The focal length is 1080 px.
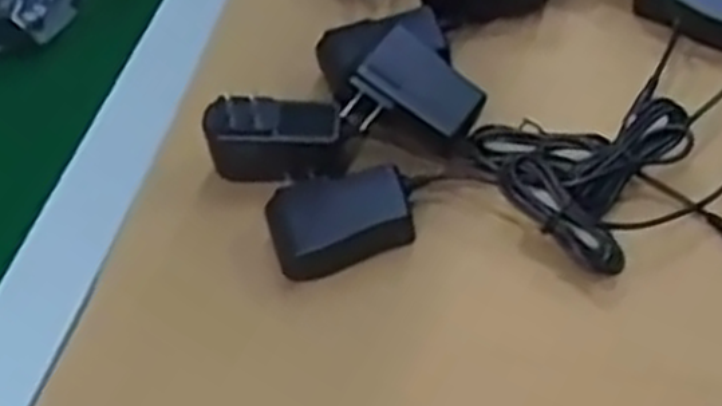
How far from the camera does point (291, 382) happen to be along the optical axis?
1.807 ft

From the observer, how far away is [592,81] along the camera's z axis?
63.5cm

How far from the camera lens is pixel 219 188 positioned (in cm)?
60.2

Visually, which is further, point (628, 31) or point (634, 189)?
point (628, 31)

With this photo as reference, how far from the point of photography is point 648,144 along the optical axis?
0.56m

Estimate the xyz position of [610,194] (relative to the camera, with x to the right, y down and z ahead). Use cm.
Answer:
(13.2, -0.5, 56.2)

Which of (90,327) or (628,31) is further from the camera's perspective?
(628,31)

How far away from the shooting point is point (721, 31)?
1.981 feet

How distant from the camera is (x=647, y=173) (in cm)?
56.4

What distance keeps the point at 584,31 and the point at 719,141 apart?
11.1 cm

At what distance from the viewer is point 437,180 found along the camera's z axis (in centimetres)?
58.4

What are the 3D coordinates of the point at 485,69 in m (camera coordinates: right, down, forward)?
(0.075, -0.081, 0.647)

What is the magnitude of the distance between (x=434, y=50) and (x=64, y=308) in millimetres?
255

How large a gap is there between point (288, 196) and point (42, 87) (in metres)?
0.27

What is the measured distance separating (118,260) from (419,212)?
16.0 cm

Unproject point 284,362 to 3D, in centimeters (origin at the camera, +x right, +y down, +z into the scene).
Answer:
(-3.8, 8.1, 55.0)

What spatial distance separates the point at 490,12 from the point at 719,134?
0.517ft

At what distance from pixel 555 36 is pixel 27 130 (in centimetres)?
37.1

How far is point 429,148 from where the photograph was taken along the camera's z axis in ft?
1.90

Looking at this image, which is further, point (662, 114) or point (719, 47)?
point (719, 47)

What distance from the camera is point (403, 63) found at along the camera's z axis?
1.880 feet
